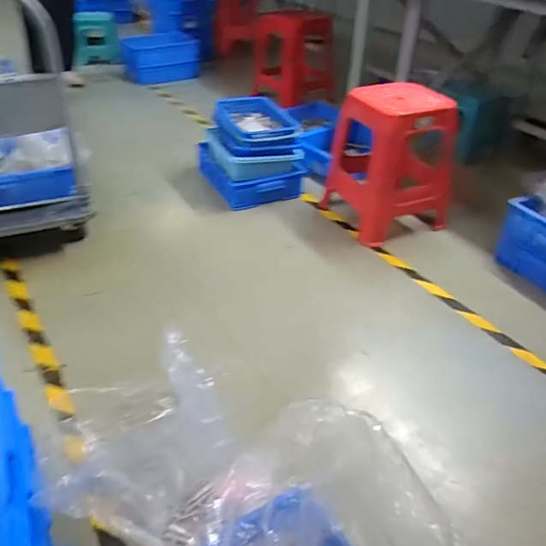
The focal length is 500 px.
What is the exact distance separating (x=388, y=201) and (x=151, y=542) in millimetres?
1154

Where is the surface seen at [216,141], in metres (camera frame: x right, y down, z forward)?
(-0.205, -0.473, 1.814)

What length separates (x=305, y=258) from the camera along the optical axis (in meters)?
1.558

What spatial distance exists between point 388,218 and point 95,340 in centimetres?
94.1

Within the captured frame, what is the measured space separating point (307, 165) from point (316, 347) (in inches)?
26.70

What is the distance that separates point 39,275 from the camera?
4.772ft

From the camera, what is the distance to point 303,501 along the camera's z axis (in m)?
0.724

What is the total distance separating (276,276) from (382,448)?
2.836ft

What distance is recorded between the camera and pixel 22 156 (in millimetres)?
1502

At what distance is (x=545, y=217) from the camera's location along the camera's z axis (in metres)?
1.394

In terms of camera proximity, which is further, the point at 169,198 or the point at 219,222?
the point at 169,198

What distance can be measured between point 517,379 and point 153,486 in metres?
0.908

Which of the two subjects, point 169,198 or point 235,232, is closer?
point 235,232

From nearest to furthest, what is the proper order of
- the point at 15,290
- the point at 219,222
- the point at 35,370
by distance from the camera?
the point at 35,370, the point at 15,290, the point at 219,222

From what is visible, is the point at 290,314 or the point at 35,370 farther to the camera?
the point at 290,314

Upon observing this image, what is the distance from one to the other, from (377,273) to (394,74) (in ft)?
2.967

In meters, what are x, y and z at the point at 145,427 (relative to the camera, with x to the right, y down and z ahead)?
(-0.241, 0.293, 0.956)

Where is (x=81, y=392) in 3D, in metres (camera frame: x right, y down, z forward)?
(-0.411, 0.256, 1.080)

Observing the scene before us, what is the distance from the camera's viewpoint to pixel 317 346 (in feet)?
4.807

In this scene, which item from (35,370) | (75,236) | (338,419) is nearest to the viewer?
(338,419)

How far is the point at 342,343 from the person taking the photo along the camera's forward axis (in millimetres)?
1409

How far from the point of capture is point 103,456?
95.2cm

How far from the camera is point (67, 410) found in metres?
1.072
